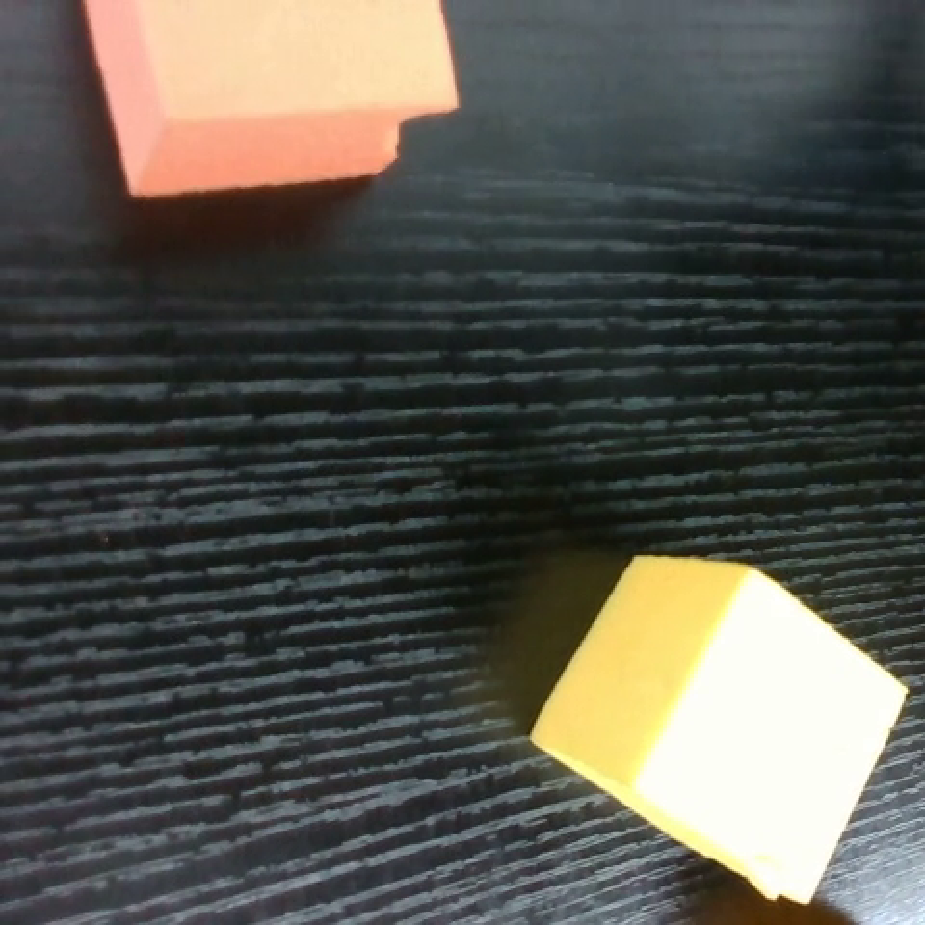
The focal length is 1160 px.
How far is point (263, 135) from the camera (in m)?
0.150
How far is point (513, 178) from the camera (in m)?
0.199
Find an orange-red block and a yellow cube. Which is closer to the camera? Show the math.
Orange-red block: pixel (272, 87), depth ≈ 14.4 cm
Yellow cube: pixel (723, 740), depth ≈ 16.5 cm
Depths: 14.4 < 16.5
Answer: orange-red block
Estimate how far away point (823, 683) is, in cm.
17.3
